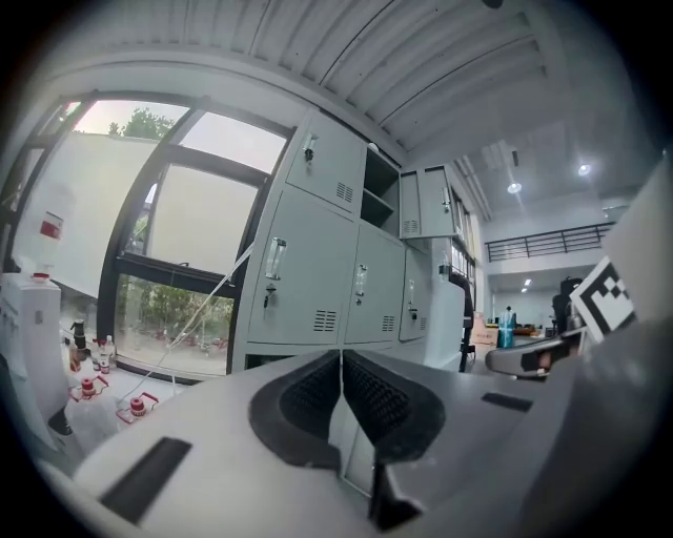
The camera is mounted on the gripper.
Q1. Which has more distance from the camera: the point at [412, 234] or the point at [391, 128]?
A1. the point at [391, 128]

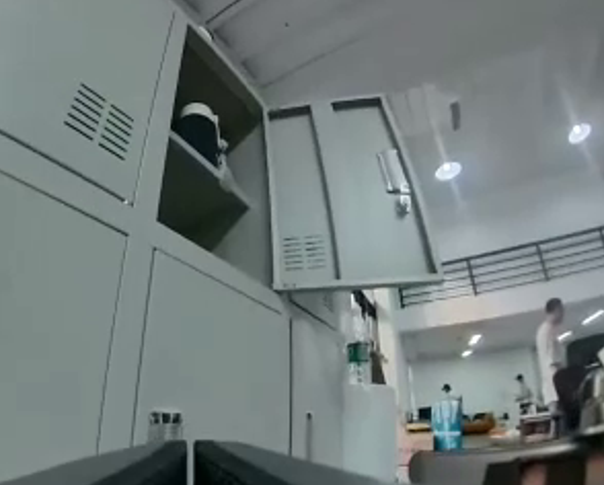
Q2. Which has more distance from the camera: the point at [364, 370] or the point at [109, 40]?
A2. the point at [364, 370]

